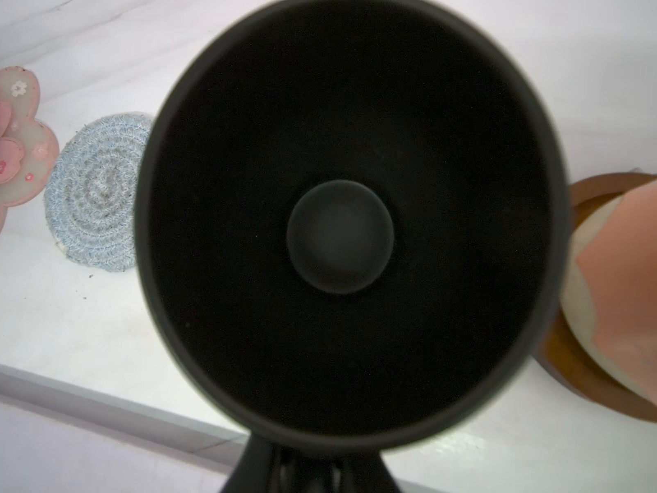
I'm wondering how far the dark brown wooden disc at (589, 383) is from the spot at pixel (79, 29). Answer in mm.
408 mm

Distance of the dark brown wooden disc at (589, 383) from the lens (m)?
0.139 m

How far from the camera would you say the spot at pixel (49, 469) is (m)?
0.157 m

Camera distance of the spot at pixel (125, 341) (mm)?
168 mm

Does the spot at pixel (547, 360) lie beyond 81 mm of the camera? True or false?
True

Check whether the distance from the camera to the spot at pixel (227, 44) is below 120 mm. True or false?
True

